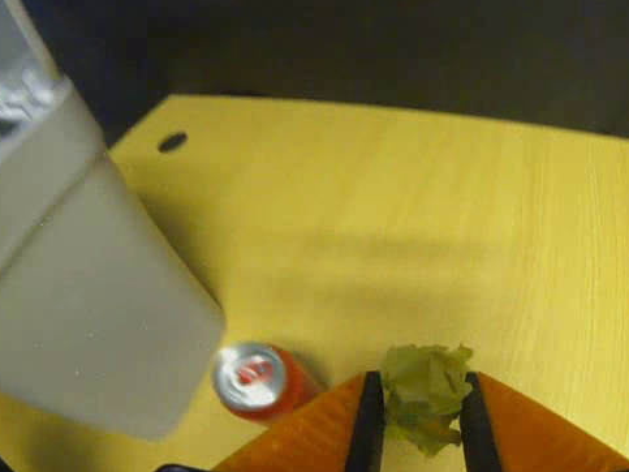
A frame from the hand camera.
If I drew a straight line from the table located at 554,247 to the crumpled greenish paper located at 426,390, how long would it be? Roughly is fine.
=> 13 in
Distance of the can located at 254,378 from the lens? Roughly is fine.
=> 9 in
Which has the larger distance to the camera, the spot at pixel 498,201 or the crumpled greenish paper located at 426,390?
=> the spot at pixel 498,201
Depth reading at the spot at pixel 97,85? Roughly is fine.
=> 24 in
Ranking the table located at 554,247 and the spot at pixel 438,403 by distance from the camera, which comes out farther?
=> the table located at 554,247
